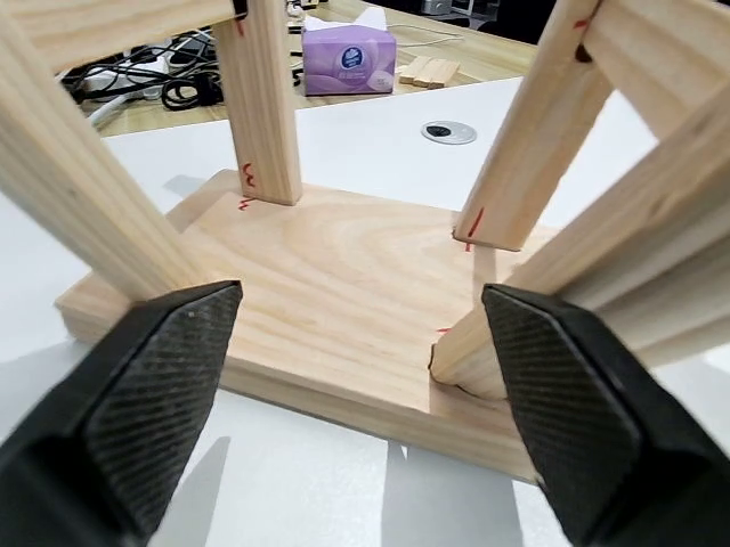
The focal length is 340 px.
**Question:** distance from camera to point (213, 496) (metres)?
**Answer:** 0.127 metres.

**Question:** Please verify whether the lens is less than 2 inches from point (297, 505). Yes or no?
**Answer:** No.

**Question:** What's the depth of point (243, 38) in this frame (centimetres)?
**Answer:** 17.3 centimetres.

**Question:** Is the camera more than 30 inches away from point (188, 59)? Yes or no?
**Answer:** No.

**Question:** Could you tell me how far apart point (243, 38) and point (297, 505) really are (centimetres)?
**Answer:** 21.2 centimetres.

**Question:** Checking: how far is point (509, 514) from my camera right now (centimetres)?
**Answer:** 12.7 centimetres.

